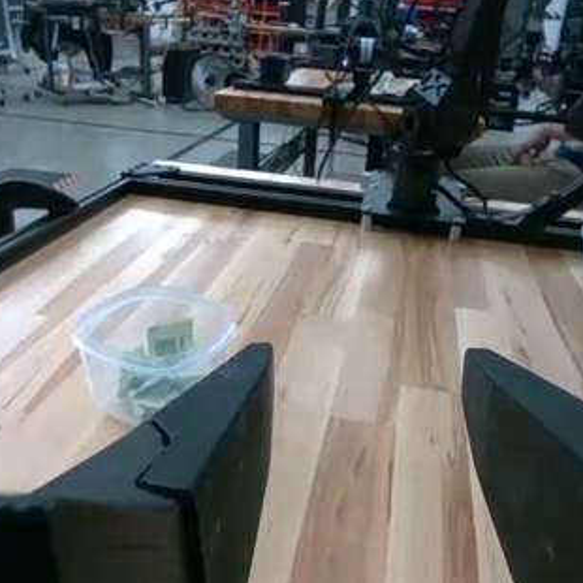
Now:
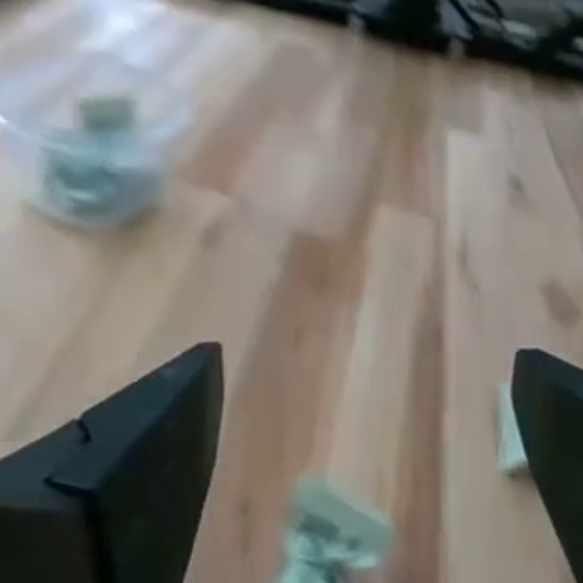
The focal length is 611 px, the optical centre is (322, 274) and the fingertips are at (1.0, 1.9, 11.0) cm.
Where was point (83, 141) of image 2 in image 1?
[152, 360]
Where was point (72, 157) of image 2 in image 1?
[143, 373]
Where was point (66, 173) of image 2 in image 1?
[137, 386]
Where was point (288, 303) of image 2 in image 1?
[330, 485]
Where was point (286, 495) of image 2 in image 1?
out of view
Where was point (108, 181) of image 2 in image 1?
[171, 389]
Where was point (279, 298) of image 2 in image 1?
[321, 480]
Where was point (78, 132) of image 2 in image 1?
[147, 352]
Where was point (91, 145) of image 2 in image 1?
[158, 362]
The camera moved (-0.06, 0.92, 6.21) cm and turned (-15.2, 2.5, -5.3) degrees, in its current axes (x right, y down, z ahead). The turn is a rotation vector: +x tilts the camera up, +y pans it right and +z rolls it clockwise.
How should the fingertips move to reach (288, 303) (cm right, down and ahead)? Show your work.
Same point in image 1: (330, 485)
Lens distortion: small, but the point shifts too little to triangulate reliably
Estimated depth ≈ 29.2 cm
Right of the camera = (x − centre x) × depth / focal length = (288 − 322) × 29.2 / 611 = -1.6 cm
Down from the camera = (y − centre y) × depth / focal length = (303 − 274) × 29.2 / 611 = 1.4 cm
From the fingertips = (right, down, depth) − fingertips = (-1.6, 1.4, 29.2) − (1.0, 1.9, 11.0) = (-2.6, -0.5, 18.2) cm
If I closed now, would that point be between the fingertips? no
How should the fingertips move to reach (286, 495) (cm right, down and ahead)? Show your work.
Same point in image 1: out of view, so can't triangulate
Estimated depth ≈ 21.3 cm
Right of the camera = (x − centre x) × depth / focal length = (286 − 322) × 21.3 / 611 = -1.3 cm
Down from the camera = (y − centre y) × depth / focal length = (495 − 274) × 21.3 / 611 = 7.7 cm
From the fingertips = (right, down, depth) − fingertips = (-1.3, 7.7, 21.3) − (1.0, 1.9, 11.0) = (-2.3, 5.8, 10.3) cm
If I closed now, would that point be between the fingertips? no
